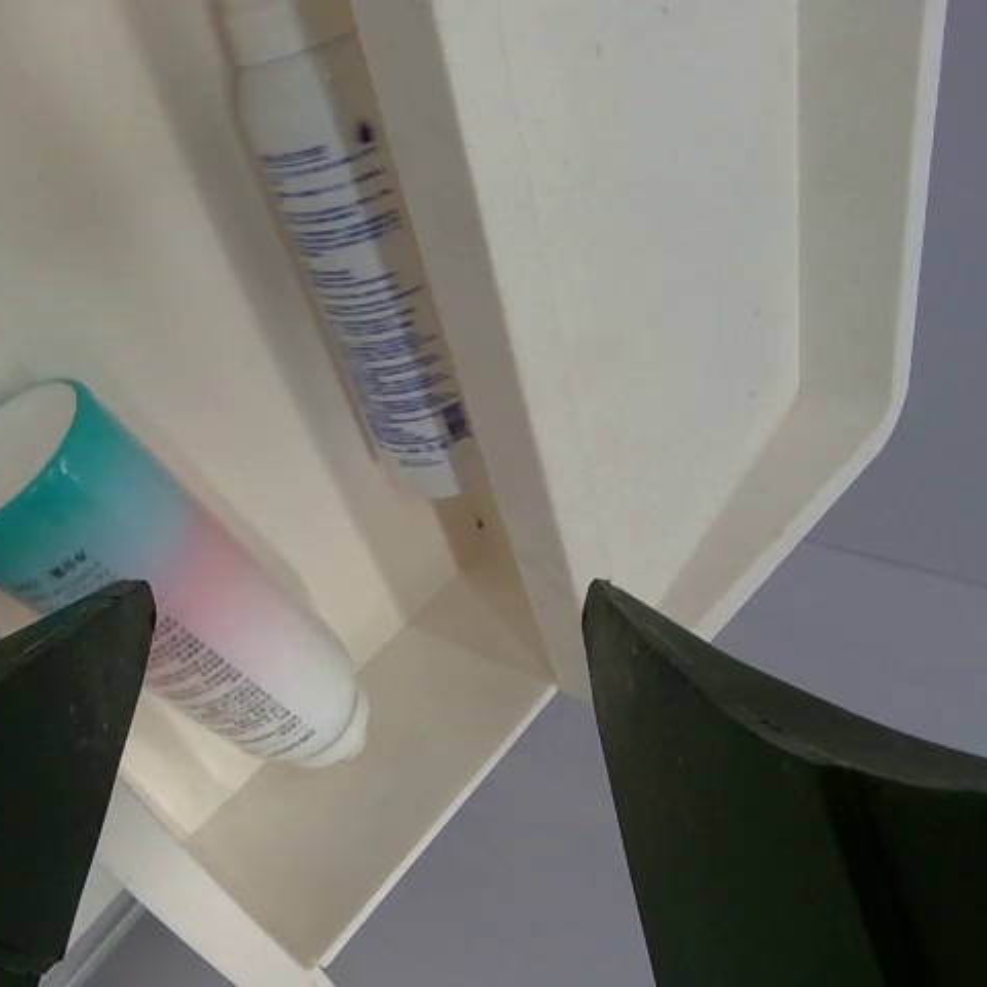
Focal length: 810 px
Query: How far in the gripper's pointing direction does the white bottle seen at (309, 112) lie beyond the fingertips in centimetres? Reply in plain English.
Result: Something like 9.4 centimetres.
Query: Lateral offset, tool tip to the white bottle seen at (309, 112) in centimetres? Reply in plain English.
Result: 1.4 centimetres to the left or so.
